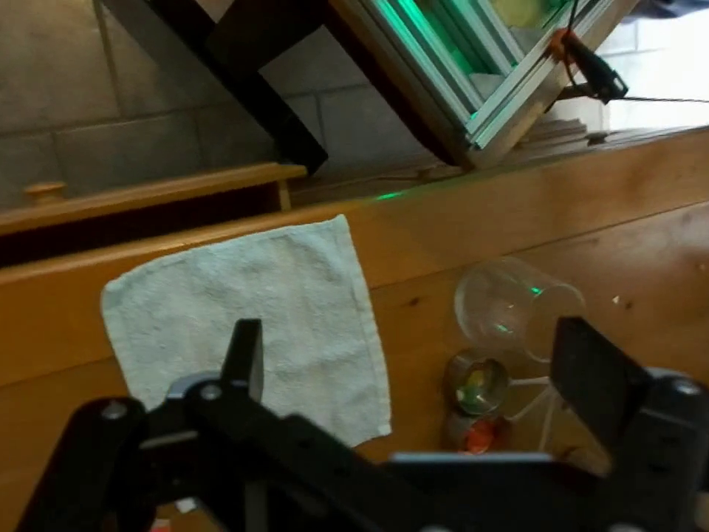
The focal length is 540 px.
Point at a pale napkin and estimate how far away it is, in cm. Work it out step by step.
Pixel: (279, 275)
Opposite edges: (126, 382), (374, 322)
Size in the image = sqrt((374 - 126)**2 + (382 - 322)**2) = 255 px
Real size ~ 23.2 cm
Distance = focal length * real size / size in the image = 540 * 23.2 / 255 = 49.1 cm
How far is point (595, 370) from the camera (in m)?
0.136
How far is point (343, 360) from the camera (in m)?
0.520
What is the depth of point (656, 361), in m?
0.667
